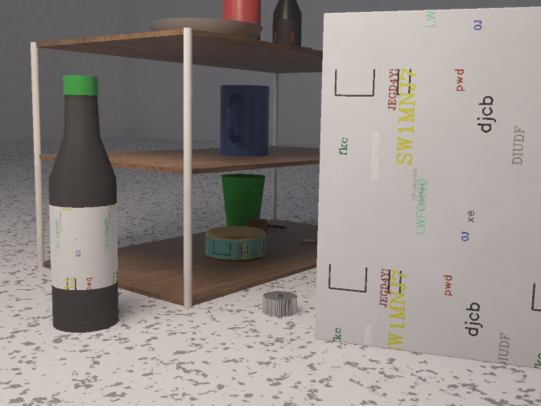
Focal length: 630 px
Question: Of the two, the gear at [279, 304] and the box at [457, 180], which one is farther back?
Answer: the gear

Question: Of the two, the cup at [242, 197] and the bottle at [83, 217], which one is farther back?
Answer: the cup

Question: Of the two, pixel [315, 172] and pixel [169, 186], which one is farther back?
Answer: pixel [315, 172]

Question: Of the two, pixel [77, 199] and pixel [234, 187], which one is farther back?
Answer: pixel [234, 187]

